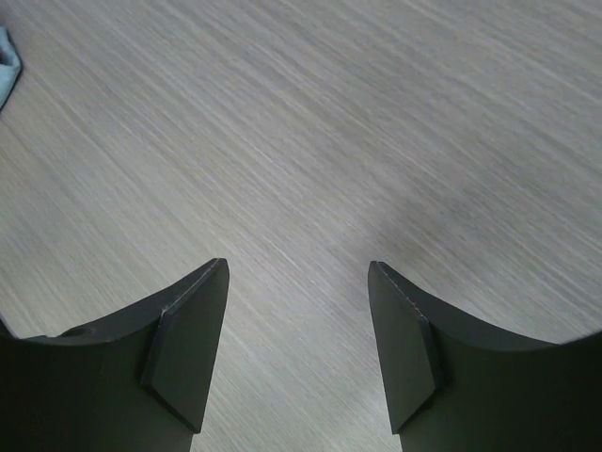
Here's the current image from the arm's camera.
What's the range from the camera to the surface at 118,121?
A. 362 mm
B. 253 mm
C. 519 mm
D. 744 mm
A.
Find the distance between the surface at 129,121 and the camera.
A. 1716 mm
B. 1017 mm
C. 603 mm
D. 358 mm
D.
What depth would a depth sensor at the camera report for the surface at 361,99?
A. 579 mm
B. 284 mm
B.
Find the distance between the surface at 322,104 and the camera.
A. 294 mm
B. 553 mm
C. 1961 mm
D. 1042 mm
A.
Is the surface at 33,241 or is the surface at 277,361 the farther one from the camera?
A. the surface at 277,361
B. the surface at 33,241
B.
